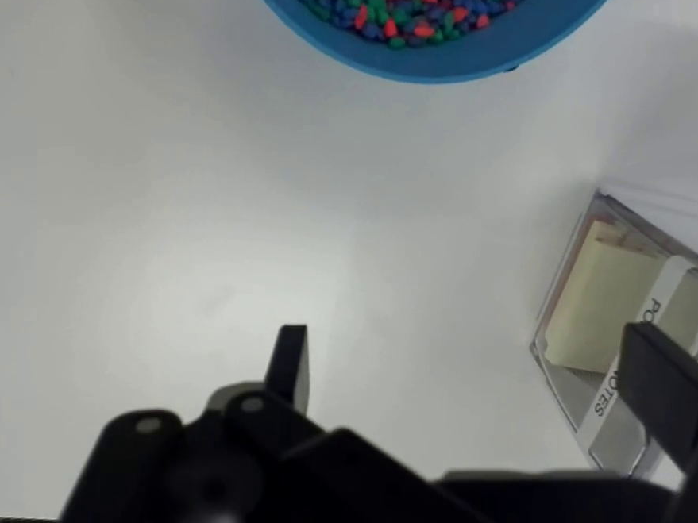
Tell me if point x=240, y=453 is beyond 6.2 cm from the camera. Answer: Yes
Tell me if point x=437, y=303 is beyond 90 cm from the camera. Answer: No
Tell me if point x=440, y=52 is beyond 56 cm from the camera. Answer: No
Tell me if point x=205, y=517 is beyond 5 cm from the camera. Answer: Yes
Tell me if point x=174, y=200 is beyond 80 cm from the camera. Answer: No
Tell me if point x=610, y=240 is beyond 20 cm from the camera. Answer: Yes
